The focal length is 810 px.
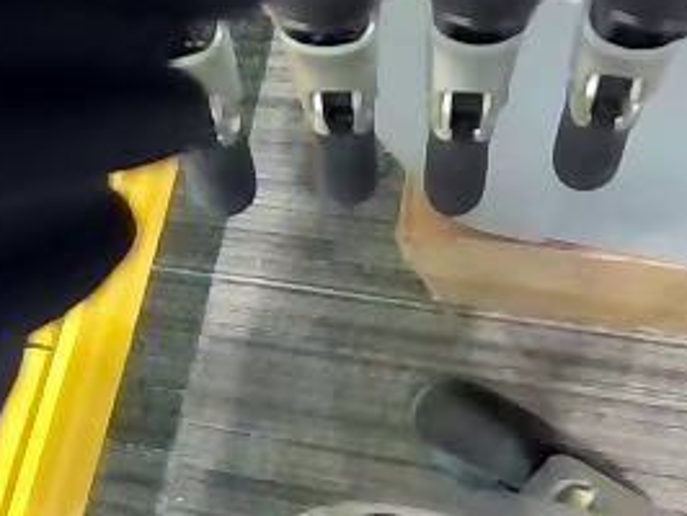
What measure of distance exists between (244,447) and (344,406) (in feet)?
0.263

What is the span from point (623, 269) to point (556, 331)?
0.185m

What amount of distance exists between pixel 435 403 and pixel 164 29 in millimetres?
523

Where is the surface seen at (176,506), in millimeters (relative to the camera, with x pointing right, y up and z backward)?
(-120, -181, -608)

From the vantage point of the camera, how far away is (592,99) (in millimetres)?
170

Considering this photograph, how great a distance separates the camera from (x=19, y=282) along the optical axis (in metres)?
0.067

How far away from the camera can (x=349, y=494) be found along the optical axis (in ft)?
1.923

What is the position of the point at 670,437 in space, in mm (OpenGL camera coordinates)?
(225, -123, -557)

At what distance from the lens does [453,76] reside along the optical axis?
0.529ft

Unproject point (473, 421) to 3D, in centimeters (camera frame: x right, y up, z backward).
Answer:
(9.0, -11.2, -55.7)

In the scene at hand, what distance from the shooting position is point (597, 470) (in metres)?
0.511

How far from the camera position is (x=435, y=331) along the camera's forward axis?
0.596 m

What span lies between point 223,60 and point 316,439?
0.498 metres

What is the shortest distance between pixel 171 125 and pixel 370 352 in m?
0.537

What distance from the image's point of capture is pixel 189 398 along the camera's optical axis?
620 millimetres

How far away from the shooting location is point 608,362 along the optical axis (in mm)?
572

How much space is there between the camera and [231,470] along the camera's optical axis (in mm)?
605

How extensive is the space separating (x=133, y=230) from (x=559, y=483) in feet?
1.605
